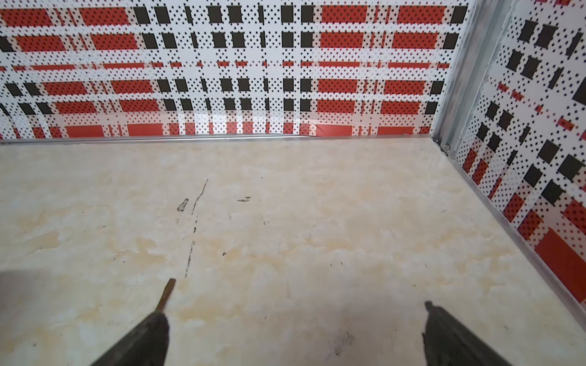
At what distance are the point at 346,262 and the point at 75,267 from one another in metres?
0.284

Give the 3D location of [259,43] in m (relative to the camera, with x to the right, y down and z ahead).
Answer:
(-0.052, -0.203, 0.409)

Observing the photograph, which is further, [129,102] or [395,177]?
[129,102]

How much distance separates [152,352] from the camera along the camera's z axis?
8.6 cm

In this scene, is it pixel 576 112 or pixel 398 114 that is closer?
pixel 576 112

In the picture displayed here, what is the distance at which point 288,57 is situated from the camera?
419mm

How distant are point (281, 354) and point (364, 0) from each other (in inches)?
16.60

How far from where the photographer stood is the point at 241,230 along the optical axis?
12.09 inches

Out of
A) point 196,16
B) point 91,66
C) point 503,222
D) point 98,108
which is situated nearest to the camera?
point 503,222

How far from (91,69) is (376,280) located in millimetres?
514

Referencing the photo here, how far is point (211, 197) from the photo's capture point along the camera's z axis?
0.357 m

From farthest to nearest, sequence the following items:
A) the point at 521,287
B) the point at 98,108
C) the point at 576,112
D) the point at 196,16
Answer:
the point at 98,108
the point at 196,16
the point at 576,112
the point at 521,287

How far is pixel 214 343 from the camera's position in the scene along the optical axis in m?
0.214

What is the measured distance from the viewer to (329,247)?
0.923 ft

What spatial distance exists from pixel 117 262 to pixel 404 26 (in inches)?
18.75

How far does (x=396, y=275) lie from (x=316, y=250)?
8.0 centimetres

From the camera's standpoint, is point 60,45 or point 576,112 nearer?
point 576,112

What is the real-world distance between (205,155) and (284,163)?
14.2cm

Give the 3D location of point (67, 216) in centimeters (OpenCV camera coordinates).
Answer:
(-29.3, 4.1, 34.3)

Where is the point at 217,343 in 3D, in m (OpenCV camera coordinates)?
(-0.061, 0.121, 0.213)

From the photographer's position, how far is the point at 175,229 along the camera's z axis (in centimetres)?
31.4

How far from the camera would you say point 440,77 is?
16.96 inches

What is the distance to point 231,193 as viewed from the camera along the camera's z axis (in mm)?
362
